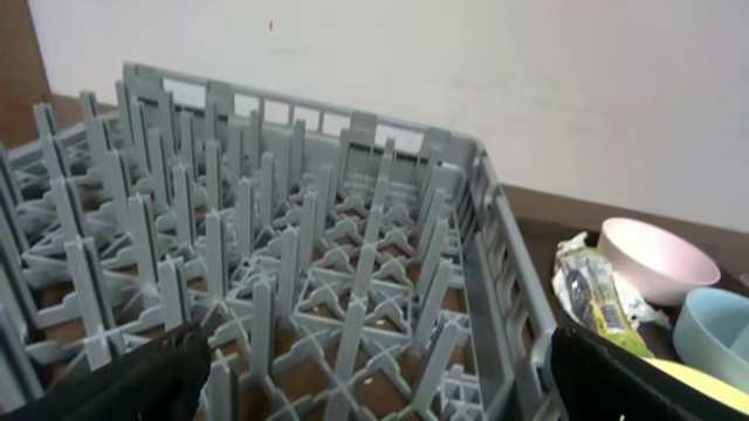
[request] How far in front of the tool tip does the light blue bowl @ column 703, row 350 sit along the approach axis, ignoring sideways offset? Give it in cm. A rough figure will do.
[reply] 16 cm.
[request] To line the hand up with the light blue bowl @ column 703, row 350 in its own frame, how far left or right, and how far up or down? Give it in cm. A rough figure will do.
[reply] Right 28 cm; down 17 cm.
